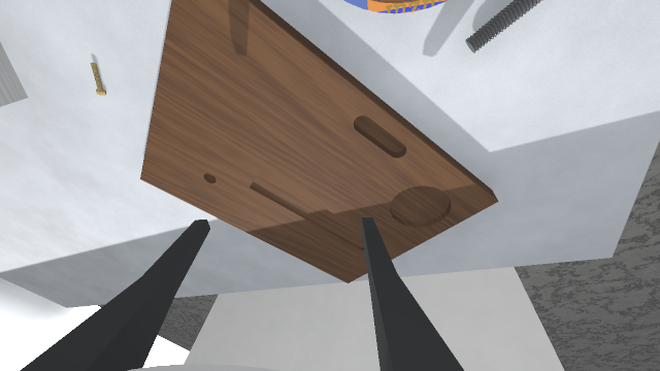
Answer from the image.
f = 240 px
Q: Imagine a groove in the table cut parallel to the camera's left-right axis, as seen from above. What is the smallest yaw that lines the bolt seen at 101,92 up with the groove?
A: about 69 degrees
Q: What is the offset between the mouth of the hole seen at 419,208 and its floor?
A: about 0.2 inches
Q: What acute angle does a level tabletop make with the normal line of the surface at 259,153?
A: about 90 degrees
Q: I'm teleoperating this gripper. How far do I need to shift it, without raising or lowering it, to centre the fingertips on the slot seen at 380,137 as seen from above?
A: about 2.3 inches
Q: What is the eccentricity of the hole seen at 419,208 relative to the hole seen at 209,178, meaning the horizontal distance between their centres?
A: about 6.3 inches
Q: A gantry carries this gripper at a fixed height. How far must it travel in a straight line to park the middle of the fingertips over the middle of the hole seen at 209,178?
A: about 3.0 inches
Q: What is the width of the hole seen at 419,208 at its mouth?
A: about 1.7 inches
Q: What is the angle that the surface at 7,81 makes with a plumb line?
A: about 0 degrees
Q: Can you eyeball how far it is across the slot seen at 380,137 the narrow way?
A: about 0.4 inches
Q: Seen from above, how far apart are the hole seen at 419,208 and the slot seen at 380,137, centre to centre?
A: about 2.6 inches
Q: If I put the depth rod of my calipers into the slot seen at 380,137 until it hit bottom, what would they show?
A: about 0.3 inches
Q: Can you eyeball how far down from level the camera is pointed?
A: about 49 degrees
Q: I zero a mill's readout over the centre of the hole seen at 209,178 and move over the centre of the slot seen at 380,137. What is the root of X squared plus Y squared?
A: about 5.2 inches
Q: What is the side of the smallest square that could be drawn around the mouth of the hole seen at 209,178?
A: about 0.4 inches
